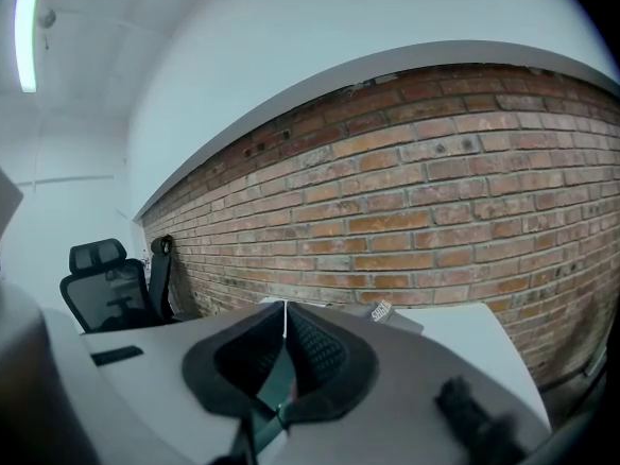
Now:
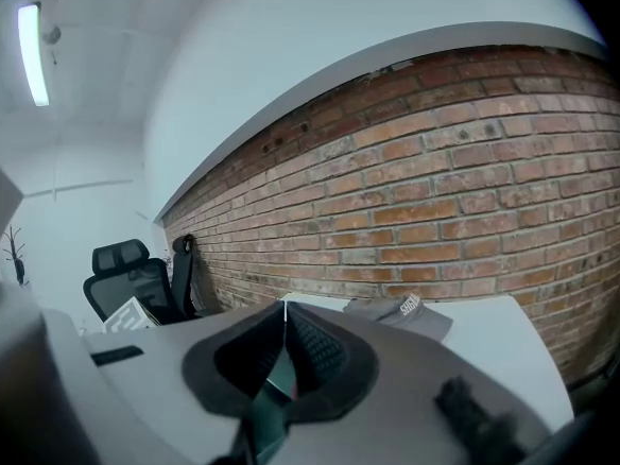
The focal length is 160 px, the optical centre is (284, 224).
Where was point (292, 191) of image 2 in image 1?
[271, 197]
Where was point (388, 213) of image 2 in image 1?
[362, 222]
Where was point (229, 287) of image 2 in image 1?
[207, 290]
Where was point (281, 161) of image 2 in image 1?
[262, 167]
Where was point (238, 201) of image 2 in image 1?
[218, 204]
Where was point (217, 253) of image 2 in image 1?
[195, 255]
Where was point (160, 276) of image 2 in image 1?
[138, 277]
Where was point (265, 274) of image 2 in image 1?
[243, 278]
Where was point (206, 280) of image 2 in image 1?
[184, 283]
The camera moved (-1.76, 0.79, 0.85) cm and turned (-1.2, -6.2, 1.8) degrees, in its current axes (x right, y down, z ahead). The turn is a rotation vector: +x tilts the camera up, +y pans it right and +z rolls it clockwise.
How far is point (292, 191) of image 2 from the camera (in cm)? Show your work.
Match in image 1: (271, 197)
Lens distortion: small
Corrected for the turn = (271, 197) rotated by (1.2, 6.2, -1.8) degrees = (287, 194)
Disparity in x = 287 - 292 = -5 px, too small to triangulate
Estimated depth: about 59.7 cm
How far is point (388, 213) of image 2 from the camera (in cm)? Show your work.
Match in image 1: (362, 222)
Lens distortion: too large to triangulate
Estimated depth: about 41.0 cm
